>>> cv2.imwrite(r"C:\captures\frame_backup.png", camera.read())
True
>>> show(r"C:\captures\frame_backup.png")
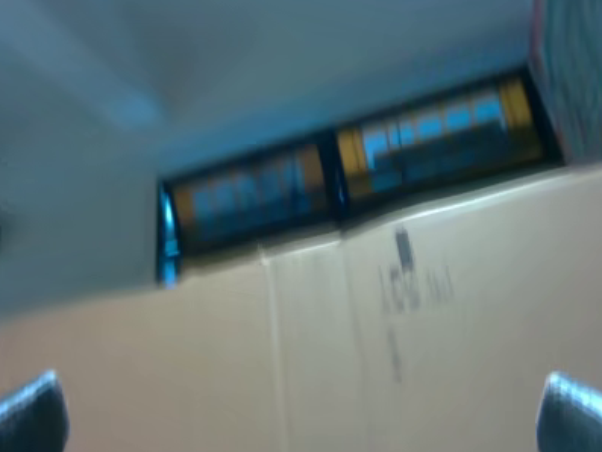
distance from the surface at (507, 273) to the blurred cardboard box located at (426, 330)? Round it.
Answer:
0.10 m
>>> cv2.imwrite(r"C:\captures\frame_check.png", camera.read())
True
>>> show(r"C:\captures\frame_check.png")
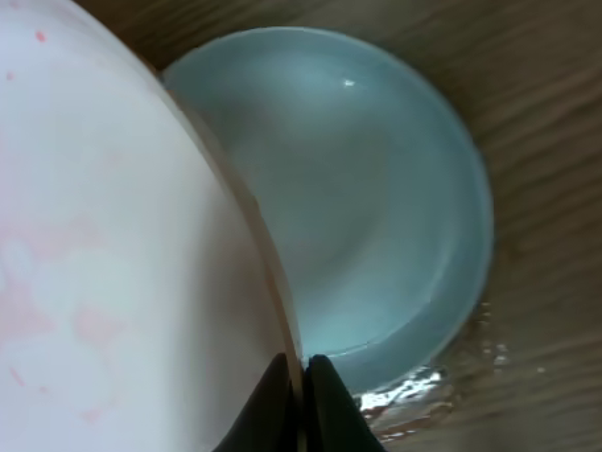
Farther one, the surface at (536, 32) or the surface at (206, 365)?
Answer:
The surface at (536, 32)
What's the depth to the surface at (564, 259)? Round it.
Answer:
0.21 m
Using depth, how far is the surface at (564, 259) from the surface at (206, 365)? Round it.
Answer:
0.18 m
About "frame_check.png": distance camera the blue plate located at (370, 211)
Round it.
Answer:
0.21 m
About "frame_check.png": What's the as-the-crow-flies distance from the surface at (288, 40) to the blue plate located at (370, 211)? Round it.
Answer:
0.09 m
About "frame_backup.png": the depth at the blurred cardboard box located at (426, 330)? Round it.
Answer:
0.51 m
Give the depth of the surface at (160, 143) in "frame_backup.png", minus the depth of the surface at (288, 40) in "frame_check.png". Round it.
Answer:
1.80 m
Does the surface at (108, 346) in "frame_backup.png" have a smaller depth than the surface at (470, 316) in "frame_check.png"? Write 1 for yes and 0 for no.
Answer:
0
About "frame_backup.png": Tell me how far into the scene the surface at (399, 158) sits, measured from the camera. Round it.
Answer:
1.86 m
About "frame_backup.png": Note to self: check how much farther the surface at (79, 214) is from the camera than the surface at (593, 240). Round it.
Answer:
1.68 m
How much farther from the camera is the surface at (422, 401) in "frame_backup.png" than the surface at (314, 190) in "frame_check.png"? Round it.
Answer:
0.27 m
